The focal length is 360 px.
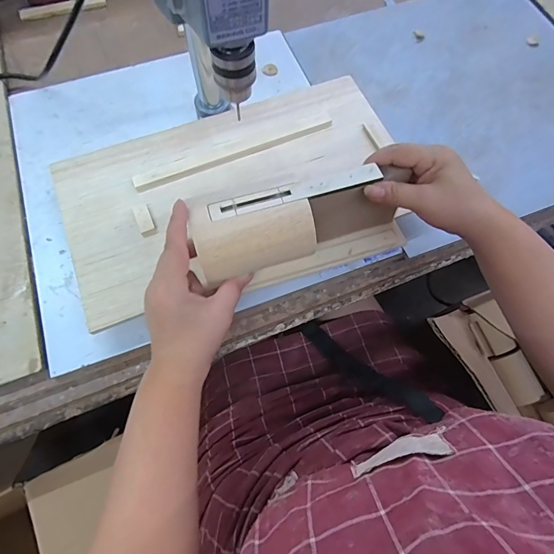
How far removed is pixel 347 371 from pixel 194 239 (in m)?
0.280

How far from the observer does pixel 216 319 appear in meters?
0.288

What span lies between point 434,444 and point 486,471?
0.035 meters

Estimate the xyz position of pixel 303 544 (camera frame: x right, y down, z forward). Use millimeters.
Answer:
(14, 138, 185)

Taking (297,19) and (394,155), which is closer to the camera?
(394,155)

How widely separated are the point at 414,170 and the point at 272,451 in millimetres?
303

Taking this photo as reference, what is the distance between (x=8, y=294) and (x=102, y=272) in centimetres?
11.3

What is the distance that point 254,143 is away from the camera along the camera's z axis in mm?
421

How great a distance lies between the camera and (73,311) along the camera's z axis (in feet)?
1.251

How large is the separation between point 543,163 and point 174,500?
21.90 inches

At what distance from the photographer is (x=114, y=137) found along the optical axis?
0.465 meters

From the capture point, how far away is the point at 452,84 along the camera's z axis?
19.87 inches

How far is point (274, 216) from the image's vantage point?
0.967 feet

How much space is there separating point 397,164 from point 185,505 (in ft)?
1.036

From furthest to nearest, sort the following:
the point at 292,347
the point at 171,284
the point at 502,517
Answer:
the point at 292,347 > the point at 171,284 > the point at 502,517

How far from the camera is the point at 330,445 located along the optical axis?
0.320m

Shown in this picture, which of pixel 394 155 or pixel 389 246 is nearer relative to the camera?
pixel 394 155

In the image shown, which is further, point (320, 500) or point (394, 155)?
point (394, 155)

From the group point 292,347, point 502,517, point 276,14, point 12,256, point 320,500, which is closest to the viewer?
point 502,517

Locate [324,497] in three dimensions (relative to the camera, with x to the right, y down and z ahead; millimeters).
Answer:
(28, 132, 214)

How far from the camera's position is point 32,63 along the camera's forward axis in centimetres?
51.5

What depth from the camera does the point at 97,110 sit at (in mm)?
482

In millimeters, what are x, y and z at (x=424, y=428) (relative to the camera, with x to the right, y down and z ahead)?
(106, 109, 256)
